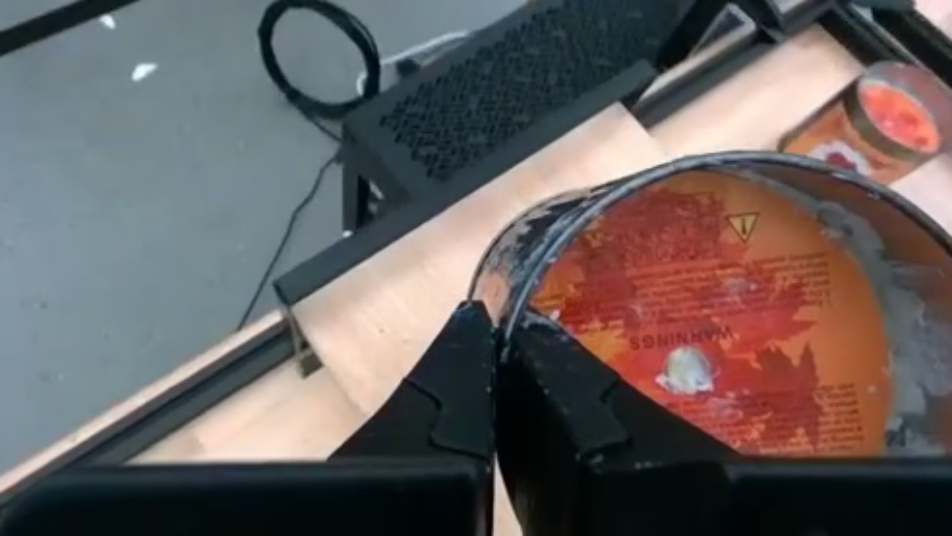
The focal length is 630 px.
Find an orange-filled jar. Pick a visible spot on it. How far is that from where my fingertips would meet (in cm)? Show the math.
Where the fingertips would meet: pixel (483, 323), depth ≈ 11.0 cm
Orange-filled jar: pixel (887, 126), depth ≈ 42.0 cm
Ahead = object depth − fingertip depth = 42.0 − 11.0 = 31.0 cm
Right of the fingertips ≈ 30.3 cm
Down from the fingertips ≈ -7.8 cm
Straight-line distance = √(ahead² + right² + down²) = √(31.0² + 30.3² + (-7.8)²) = 44.0 cm
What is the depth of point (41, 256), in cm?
124.5
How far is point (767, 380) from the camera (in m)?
0.119
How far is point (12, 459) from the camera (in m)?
1.100
